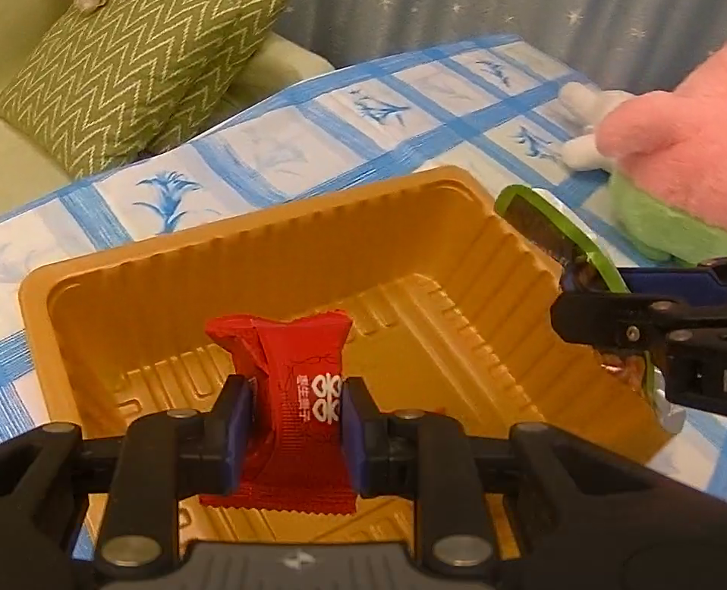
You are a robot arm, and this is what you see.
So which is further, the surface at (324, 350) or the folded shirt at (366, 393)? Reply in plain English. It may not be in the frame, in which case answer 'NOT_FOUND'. NOT_FOUND
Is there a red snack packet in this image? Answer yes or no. Yes
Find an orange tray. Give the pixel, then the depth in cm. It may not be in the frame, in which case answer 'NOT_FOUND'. (40, 295), 22 centimeters
